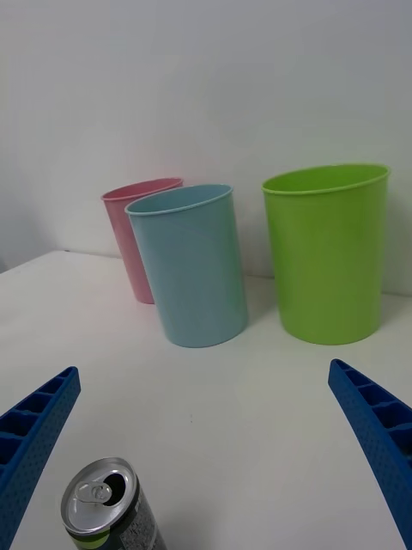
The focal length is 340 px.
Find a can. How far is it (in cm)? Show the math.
Position in the image: (106, 506)
Endpoints: (67, 530), (145, 499)
Apparent size = √((145 - 67)² + (530 - 499)²) = 84 px
Physical size ≈ 5.2 cm
Depth = focal length · physical size / apparent size = 340 · 5.2 / 84 = 21.0 cm
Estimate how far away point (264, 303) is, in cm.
61.3
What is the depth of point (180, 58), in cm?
59.4
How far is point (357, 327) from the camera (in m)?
0.464
